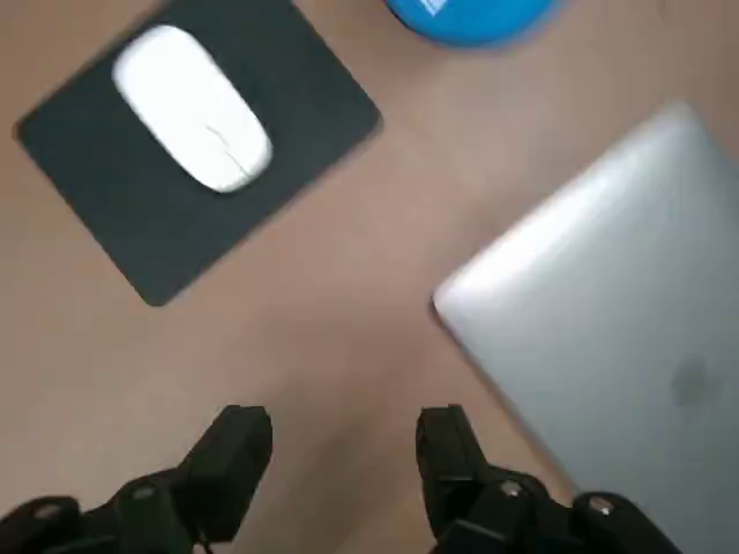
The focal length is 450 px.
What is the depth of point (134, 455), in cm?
31.3
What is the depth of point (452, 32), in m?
0.291
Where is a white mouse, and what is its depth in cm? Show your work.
Pixel: (194, 105)
Endpoints: (138, 39), (248, 182)
Size in the image = sqrt((248 - 138)**2 + (182 - 39)**2) = 180 px
True size ~ 11.3 cm
Distance from the camera = focal length * true size / size in the image = 450 * 11.3 / 180 = 28.2 cm
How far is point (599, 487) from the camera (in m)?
0.304
